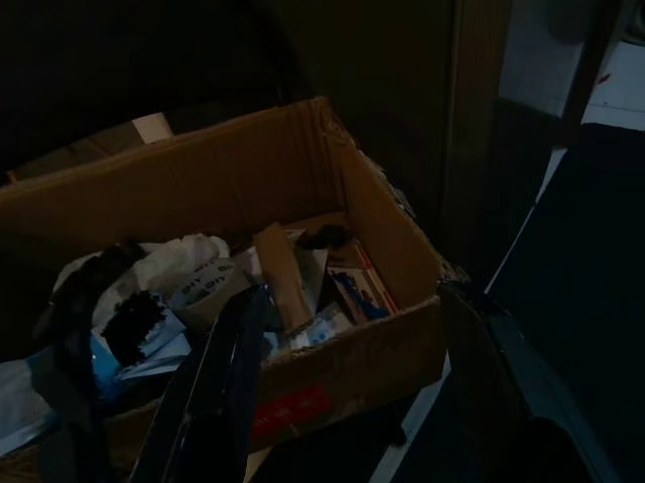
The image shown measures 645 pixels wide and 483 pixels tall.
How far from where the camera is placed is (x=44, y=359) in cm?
27.4

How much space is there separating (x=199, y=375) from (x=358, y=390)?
0.868 feet

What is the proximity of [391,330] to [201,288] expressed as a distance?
0.200 meters

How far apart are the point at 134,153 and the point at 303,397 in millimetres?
341

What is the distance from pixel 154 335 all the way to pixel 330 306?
17.9 centimetres

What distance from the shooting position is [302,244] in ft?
1.764

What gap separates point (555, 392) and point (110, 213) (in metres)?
0.527

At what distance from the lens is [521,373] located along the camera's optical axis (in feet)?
0.234

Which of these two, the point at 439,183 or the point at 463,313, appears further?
the point at 439,183

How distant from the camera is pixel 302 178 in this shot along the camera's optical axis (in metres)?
0.545

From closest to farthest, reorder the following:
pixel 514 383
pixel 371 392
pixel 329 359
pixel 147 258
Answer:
pixel 514 383
pixel 329 359
pixel 371 392
pixel 147 258

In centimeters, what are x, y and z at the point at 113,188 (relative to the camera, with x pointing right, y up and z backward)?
(-24.8, 5.7, -48.0)

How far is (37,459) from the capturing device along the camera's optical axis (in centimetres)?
23.3

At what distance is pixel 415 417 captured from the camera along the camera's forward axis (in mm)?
746

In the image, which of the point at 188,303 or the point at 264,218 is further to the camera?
the point at 264,218

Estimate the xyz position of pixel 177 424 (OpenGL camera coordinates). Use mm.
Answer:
(-24, -30, -66)

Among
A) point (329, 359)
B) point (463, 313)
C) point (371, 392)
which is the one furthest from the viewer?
point (371, 392)

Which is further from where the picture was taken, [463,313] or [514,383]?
[463,313]

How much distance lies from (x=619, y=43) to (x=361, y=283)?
58.97 inches

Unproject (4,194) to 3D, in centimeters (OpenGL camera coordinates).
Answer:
(-35.5, 4.7, -45.3)

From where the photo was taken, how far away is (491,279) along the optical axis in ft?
2.973

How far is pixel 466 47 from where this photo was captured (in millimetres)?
436

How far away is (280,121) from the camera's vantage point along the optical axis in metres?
0.483
